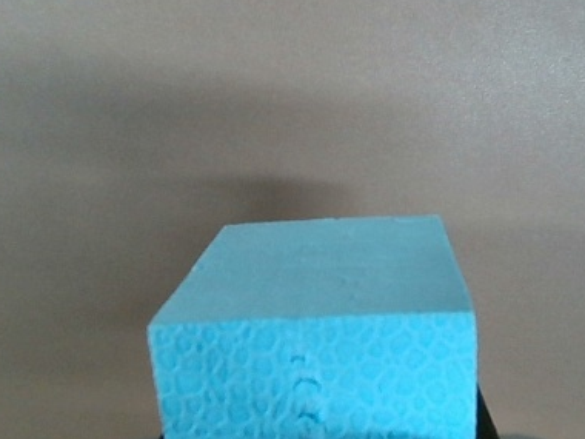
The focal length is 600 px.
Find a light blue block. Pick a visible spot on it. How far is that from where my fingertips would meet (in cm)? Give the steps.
Where the fingertips would meet: at (338, 396), depth ≈ 16.4 cm
Light blue block: at (314, 345), depth ≈ 10.6 cm
Forward = object depth - fingertip depth = 10.6 - 16.4 = -5.8 cm
Right of the fingertips ≈ 0.0 cm
Down from the fingertips ≈ -3.0 cm
Straight-line distance = sqrt(forward^2 + right^2 + down^2) = sqrt((-5.8)^2 + 0.0^2 + (-3.0)^2) = 6.5 cm
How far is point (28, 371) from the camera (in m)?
0.265
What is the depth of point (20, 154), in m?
0.250
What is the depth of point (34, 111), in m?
0.247
